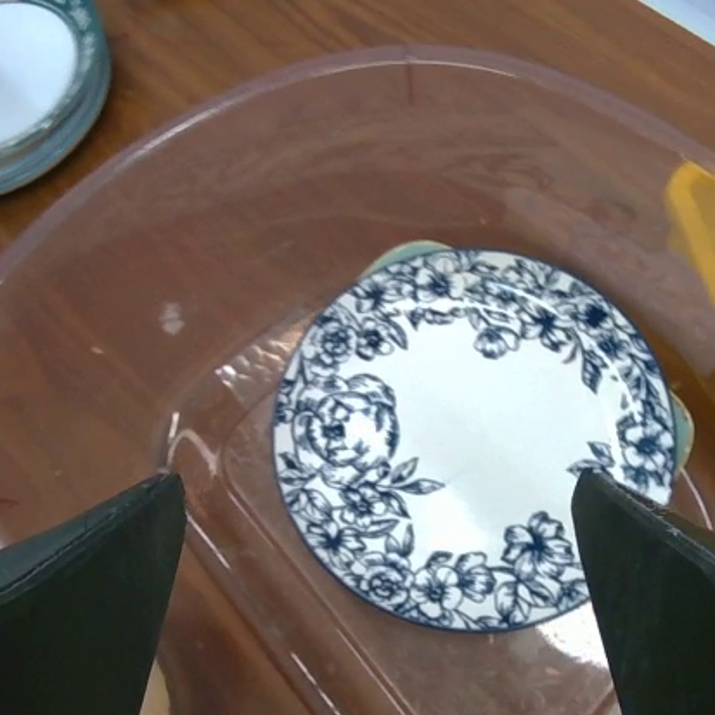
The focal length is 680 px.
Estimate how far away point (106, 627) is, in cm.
10.8
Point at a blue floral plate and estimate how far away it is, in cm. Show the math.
Pixel: (450, 393)
Opposite edges: (348, 588), (589, 286)
Size in the image = √((589 - 348)² + (588 - 286)²) = 386 px
Actual size ≈ 21.4 cm
Depth = focal length × actual size / size in the image = 680 × 21.4 / 386 = 37.7 cm
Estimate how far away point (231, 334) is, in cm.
45.6
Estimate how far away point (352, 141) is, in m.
0.355
